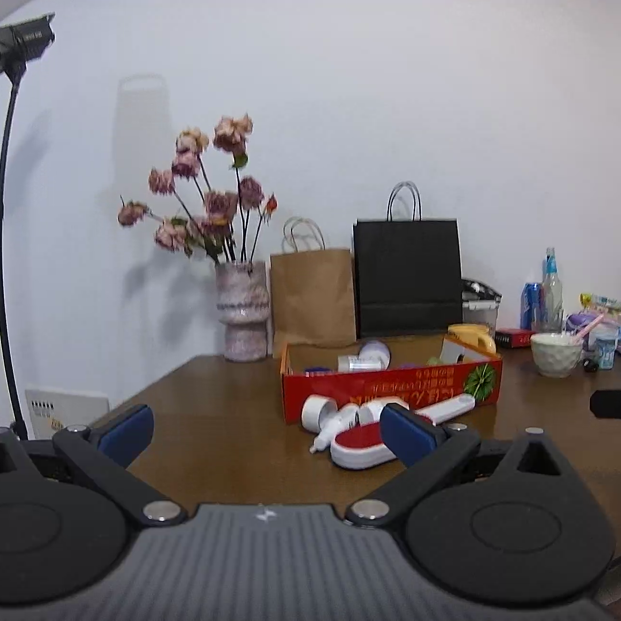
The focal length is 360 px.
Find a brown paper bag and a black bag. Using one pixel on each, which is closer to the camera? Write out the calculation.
Brown paper bag: pixel (313, 290), depth ≈ 85.8 cm
Black bag: pixel (408, 287), depth ≈ 77.5 cm
Comparison: 77.5 < 85.8
Answer: black bag
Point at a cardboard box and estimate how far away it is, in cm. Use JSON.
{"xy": [422, 384], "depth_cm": 44.5}
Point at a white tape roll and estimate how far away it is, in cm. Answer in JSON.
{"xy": [318, 408], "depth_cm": 41.8}
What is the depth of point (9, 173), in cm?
104.2
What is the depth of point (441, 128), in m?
0.81
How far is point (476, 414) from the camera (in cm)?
41.9
